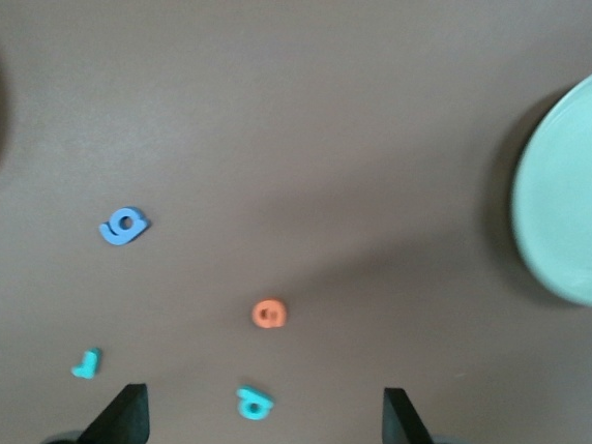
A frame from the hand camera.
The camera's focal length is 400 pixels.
**Question:** To point the jaws dead-on at the blue plate located at [567, 199], how much should they move horizontally and vertically in the gripper's own frame, in centimetres?
**Answer:** 24.4 centimetres to the right and 8.2 centimetres up

**Question:** How far forward, along the gripper's axis, is the blue plate located at [567, 199] from the tips of the jaws, in centimetres?
**Answer:** 18.2 centimetres

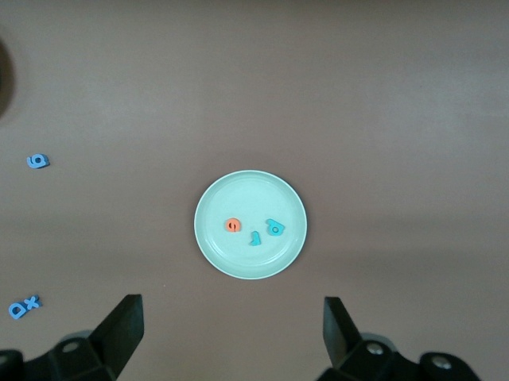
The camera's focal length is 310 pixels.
**Question:** To point the jaws dead-on at the blue plate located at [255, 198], how much should they move horizontally and vertically in the gripper's own frame, in centimetres?
**Answer:** 1.3 centimetres to the right and 0.3 centimetres up

**Question:** How far forward, along the gripper's axis, is the blue plate from the tips of the jaws, in centimetres?
**Answer:** 39.5 centimetres

